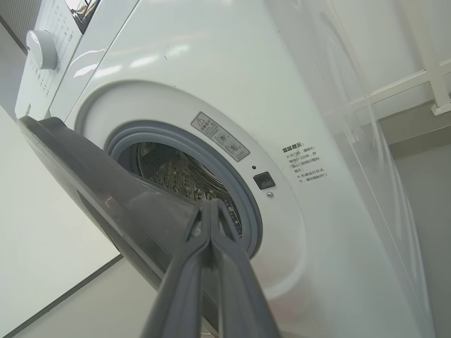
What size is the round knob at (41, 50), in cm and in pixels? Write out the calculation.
Physical size ~ 5.0 cm
Endpoints: (37, 30), (45, 69)
Size in pixels = sqrt((45 - 37)**2 + (69 - 30)**2) = 40 px
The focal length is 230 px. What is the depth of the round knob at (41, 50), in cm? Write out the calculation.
Depth = focal length * physical size / size in pixels = 230 * 5.0 / 40 = 28.8 cm
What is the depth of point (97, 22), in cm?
23.3
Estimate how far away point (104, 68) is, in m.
0.265
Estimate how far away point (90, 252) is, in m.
1.519
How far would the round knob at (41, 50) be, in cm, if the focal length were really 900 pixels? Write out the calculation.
Depth = focal length * physical size / size in pixels = 900 * 5.0 / 40 = 112.5 cm
